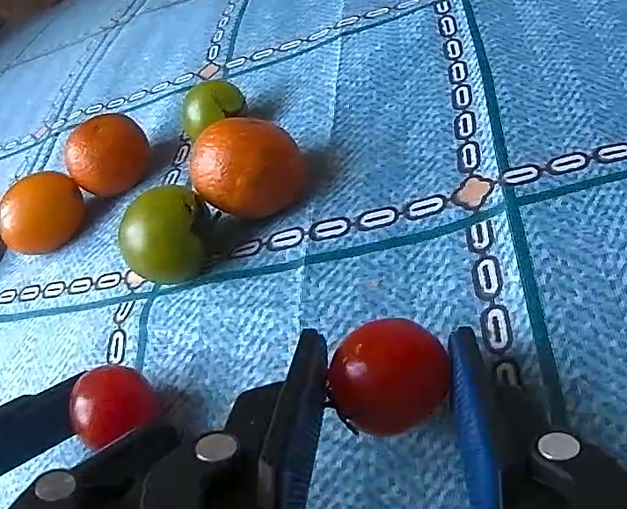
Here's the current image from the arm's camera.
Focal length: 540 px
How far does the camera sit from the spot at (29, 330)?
I'd say 20.5 cm.
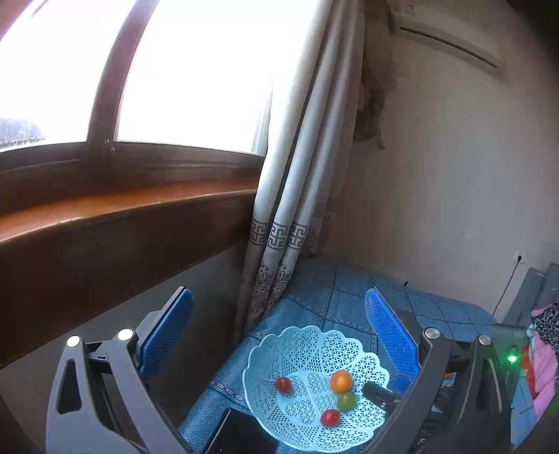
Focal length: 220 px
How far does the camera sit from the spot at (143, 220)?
I'd say 21.0 cm.
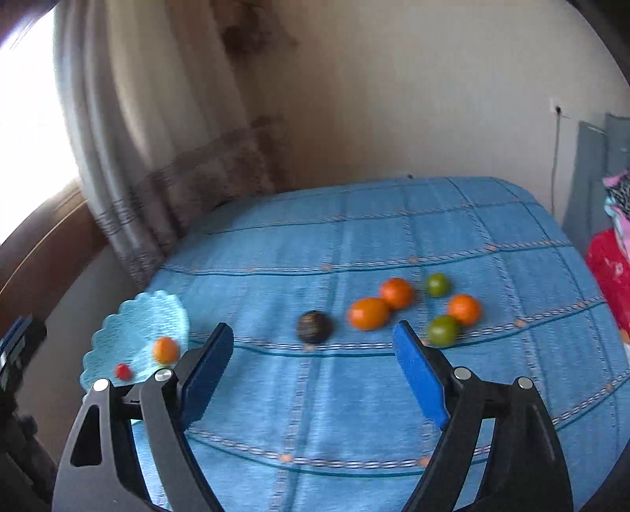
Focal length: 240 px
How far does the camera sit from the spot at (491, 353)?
I'd say 18.7 cm.
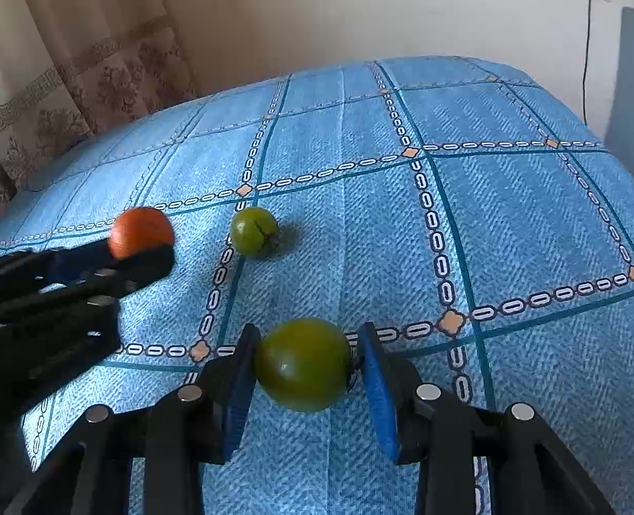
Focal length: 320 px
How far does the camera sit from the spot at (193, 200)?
I'd say 24.2 cm.
